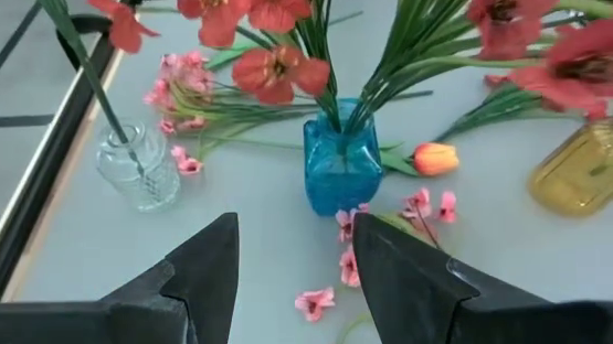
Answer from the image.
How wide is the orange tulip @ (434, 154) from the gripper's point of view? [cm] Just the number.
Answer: 4
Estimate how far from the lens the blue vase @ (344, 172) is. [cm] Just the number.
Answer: 30
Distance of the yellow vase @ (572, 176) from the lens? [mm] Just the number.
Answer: 342
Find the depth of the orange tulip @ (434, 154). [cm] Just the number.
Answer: 38
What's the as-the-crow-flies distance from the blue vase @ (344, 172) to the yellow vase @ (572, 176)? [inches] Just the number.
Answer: 9
